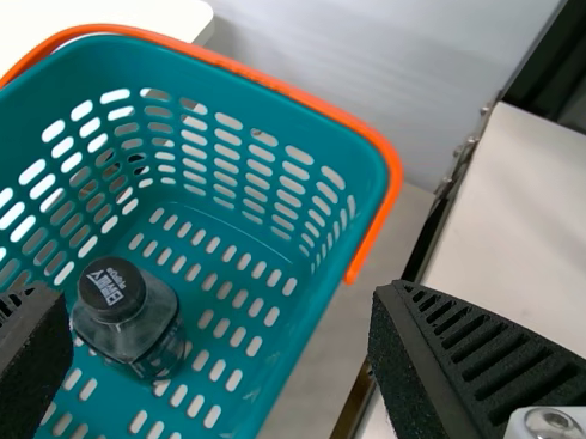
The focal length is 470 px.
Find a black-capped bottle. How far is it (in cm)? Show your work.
Location: (132, 319)
Edges: (106, 359), (155, 276)
Size in the image = √((155 − 106)² + (359 − 276)²) = 96 px
Actual size ≈ 6.5 cm
Depth = focal length × actual size / size in the image = 470 × 6.5 / 96 = 31.8 cm
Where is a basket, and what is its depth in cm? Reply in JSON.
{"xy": [263, 165], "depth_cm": 41.3}
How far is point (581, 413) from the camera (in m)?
0.066
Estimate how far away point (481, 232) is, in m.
0.347
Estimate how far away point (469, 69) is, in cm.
58.6
